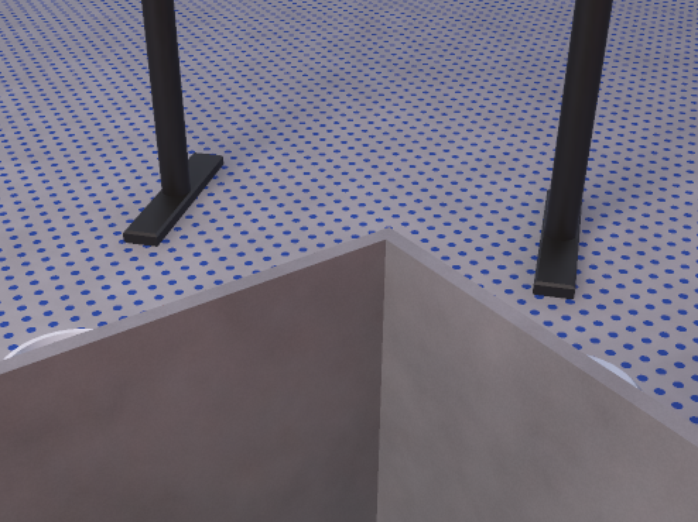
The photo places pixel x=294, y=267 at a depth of thirteen inches.
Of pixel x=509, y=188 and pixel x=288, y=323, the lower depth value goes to pixel x=288, y=323.
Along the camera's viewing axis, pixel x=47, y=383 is eleven inches out.
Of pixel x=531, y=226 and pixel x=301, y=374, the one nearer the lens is pixel x=301, y=374.
